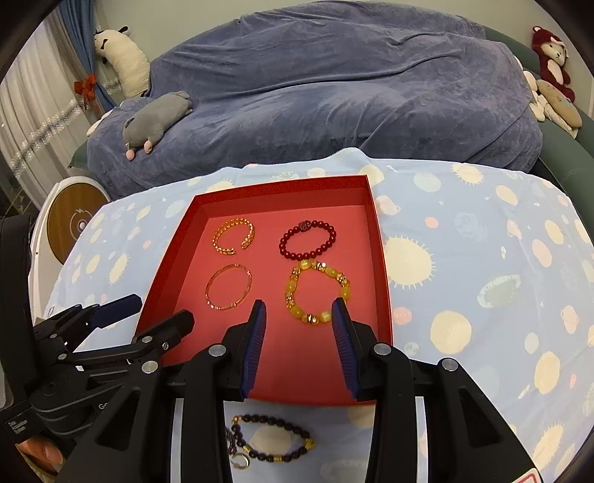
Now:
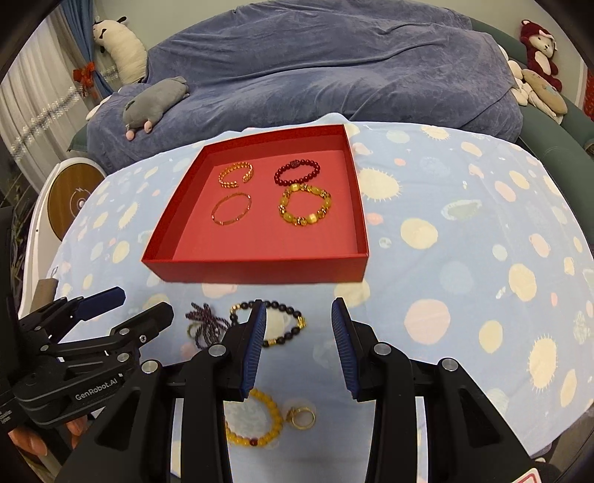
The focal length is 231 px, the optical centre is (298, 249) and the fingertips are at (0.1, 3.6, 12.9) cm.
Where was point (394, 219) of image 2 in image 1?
[425, 314]
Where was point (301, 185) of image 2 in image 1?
[312, 263]
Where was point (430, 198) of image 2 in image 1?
[466, 278]
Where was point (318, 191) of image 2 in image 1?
[334, 273]
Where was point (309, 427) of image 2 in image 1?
out of view
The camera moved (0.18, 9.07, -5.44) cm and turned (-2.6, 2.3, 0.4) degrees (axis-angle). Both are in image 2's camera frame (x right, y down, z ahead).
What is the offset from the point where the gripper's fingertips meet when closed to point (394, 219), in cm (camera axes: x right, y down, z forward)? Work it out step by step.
Same point in image 1: (425, 314)
Lens distortion: too large to triangulate
Estimated depth ≈ 25.8 cm
Right of the camera ≈ 11.6 cm
Down from the camera ≈ -3.7 cm
From the fingertips = (right, down, depth) - fingertips = (11.6, -3.7, 25.8) - (0.1, 3.6, 12.9) = (11.5, -7.3, 12.9) cm
Between the fingers? no
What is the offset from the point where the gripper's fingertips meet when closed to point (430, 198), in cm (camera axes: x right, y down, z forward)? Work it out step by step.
Same point in image 1: (466, 278)
Lens distortion: too large to triangulate
Estimated depth ≈ 26.8 cm
Right of the camera ≈ 17.8 cm
Down from the camera ≈ -6.9 cm
From the fingertips = (right, down, depth) - fingertips = (17.8, -6.9, 26.8) - (0.1, 3.6, 12.9) = (17.7, -10.5, 13.9) cm
Between the fingers? no
